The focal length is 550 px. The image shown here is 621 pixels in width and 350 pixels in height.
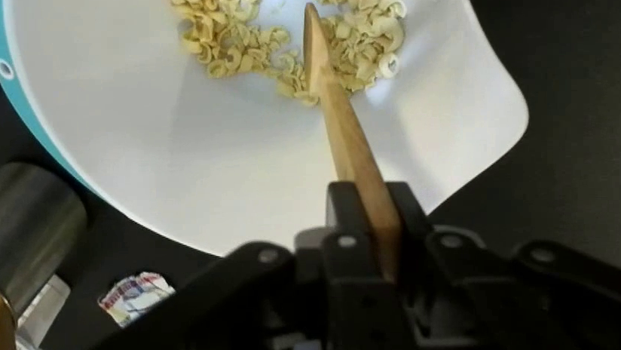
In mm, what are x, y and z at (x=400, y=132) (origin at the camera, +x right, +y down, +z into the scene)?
(64, -31, 400)

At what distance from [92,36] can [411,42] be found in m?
0.236

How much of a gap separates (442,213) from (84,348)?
0.642 m

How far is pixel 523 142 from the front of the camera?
18.95 inches

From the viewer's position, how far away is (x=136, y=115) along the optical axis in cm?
43.5

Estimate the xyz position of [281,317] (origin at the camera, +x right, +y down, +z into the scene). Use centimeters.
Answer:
(-0.6, 3.1, 12.1)

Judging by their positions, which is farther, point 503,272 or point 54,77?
point 54,77

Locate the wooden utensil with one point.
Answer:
(351, 148)

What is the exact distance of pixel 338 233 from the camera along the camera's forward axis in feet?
0.440

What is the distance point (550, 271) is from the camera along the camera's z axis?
0.119 m

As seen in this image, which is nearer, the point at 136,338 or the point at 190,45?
the point at 136,338

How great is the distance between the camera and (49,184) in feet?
2.084

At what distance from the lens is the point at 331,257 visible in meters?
0.123

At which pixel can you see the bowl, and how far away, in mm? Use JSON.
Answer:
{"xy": [112, 79], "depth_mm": 422}

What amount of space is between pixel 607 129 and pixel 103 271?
0.618 m

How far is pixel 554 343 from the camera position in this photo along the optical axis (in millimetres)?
90

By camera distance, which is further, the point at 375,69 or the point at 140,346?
the point at 375,69

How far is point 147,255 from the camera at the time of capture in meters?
0.700

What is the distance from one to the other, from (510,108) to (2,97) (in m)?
0.544
